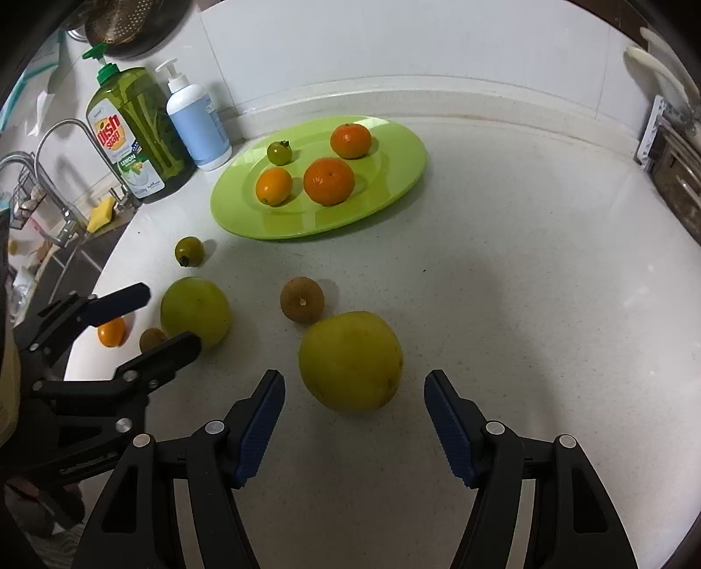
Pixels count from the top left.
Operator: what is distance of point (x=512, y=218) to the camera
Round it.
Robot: 8 in
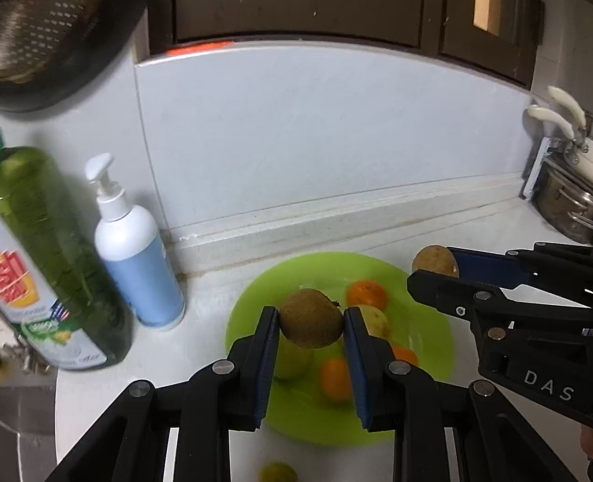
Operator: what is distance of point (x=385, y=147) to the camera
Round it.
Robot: 13 in
